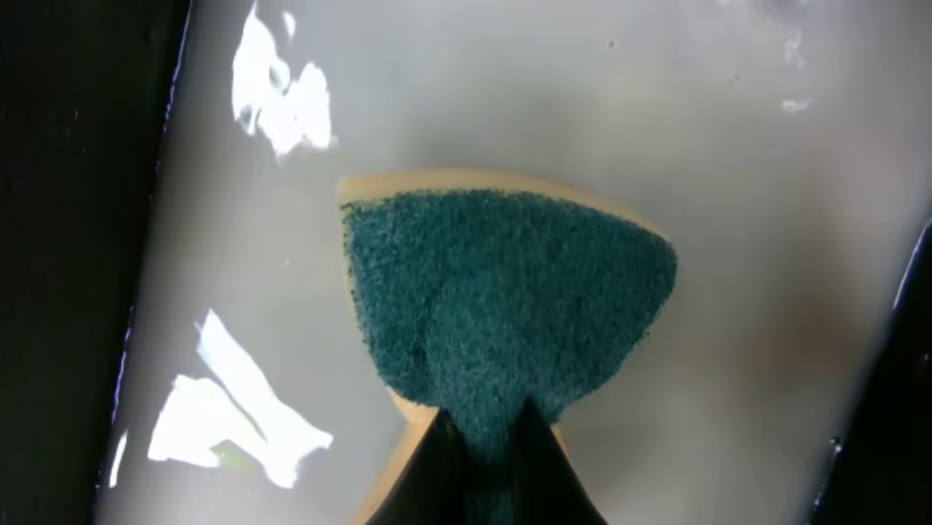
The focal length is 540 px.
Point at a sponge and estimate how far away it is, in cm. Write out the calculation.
Pixel: (512, 274)
Edge pixels: (343, 229), (583, 394)
Size in the image = √((583 − 343)² + (394 − 229)²) = 291 px
Actual size ≈ 5.3 cm
Distance = focal length × actual size / size in the image = 540 × 5.3 / 291 = 9.8 cm
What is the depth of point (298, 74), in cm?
11.4
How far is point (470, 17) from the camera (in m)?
0.113
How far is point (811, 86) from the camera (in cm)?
11.7
